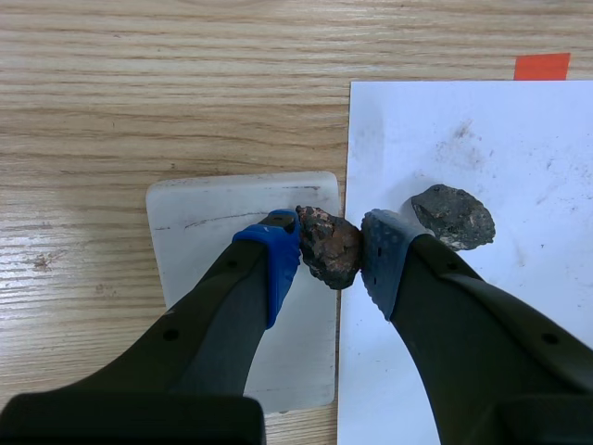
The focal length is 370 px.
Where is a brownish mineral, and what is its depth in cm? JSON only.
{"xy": [329, 247], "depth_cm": 12.8}
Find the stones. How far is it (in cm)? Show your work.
Pixel: (453, 216)
Edges: (424, 191), (487, 243)
Span in the image = sqrt((487 - 424)**2 + (243 - 191)**2) = 82 px
Physical span ~ 2.8 cm
Depth = focal length * physical span / span in the image = 370 * 2.8 / 82 = 12.6 cm
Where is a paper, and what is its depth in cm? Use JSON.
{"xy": [500, 121], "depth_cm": 13.1}
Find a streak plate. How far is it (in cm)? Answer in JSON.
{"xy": [214, 233], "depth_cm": 11.8}
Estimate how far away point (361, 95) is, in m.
0.12
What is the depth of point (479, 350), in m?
0.08
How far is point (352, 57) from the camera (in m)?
0.12
